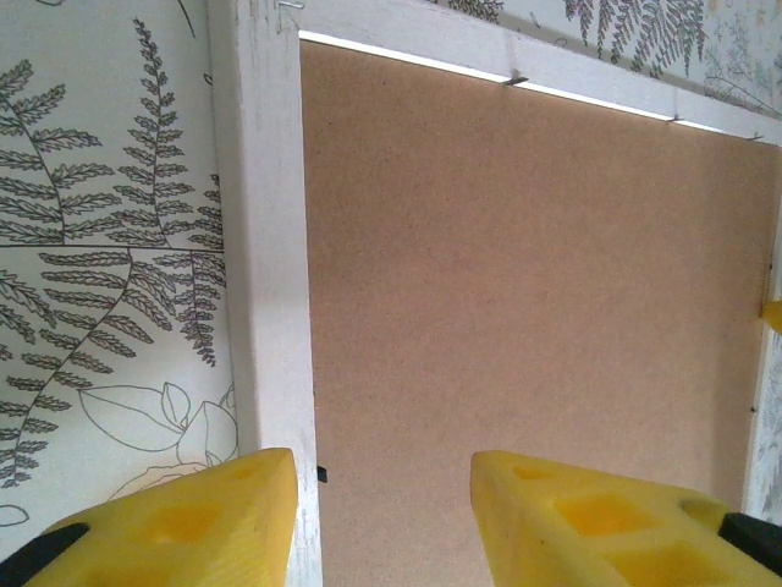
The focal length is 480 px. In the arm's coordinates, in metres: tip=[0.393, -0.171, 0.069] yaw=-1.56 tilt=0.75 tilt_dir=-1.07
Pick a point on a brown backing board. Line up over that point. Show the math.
Brown backing board: at (539, 268)
Going straight down, the gripper lands at: (301, 409)
Error right in the picture: about 0.113 m
Error up in the picture: about 0.031 m
Picture right, in the arm's axes = (cos(yaw), sin(yaw)) = (cos(-1.56), sin(-1.56)) = (0.011, -1.000)
Picture up, in the arm's axes = (-sin(yaw), cos(yaw)) = (1.000, 0.011)
Move = error right * picture right + error up * picture up = 0.113 * (0.011, -1.000) + 0.031 * (1.000, 0.011) = (0.032, -0.113) m
Target = tip + move = (0.393, -0.171) + (0.032, -0.113) = (0.425, -0.284) m
Distance to move = sqrt(0.032^2 + (-0.113)^2) = 0.117 m
Lined up already (within 0.02 m)? 0.117 >= 0.02, so no
